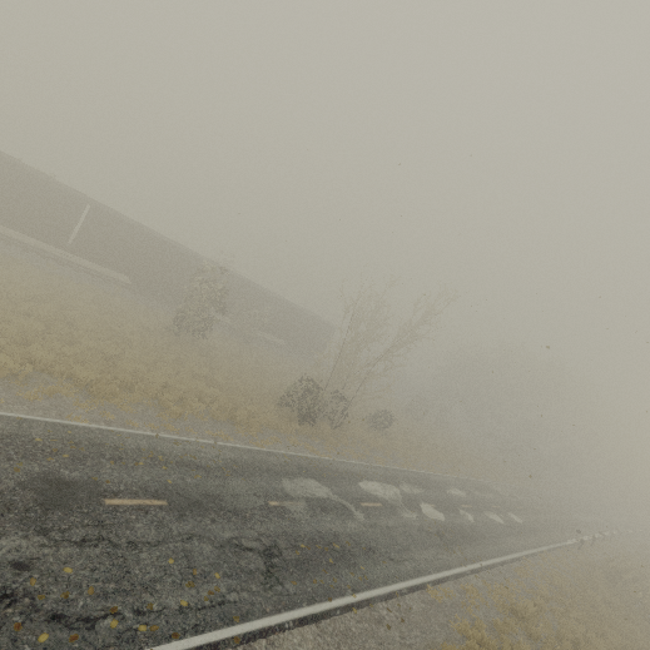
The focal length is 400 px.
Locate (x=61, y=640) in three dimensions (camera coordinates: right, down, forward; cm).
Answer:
(-404, 487, 620)

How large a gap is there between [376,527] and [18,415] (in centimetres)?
1220

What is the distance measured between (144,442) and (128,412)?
2271mm

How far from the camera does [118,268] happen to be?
29.7m

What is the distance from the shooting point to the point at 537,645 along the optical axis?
1350cm

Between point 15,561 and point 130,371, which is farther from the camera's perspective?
point 130,371

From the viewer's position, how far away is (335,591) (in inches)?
414

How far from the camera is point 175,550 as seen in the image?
899cm

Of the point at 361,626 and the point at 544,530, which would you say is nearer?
the point at 361,626

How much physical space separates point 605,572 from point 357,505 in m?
20.9

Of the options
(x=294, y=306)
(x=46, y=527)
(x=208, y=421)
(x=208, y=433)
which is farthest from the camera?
(x=294, y=306)

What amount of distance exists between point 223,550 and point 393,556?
6804 mm

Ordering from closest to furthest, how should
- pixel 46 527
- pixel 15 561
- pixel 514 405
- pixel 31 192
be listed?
pixel 15 561, pixel 46 527, pixel 31 192, pixel 514 405

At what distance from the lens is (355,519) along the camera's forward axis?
14830 millimetres

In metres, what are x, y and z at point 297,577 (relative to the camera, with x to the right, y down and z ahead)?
(-0.69, 6.52, 10.23)

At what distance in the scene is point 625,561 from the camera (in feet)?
88.7

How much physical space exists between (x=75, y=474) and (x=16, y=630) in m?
4.06

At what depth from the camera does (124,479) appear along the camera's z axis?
1041 centimetres

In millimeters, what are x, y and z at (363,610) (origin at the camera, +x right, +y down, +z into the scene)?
(1055, 7659, 10599)

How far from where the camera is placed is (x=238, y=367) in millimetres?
27725

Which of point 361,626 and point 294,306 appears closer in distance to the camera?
point 361,626
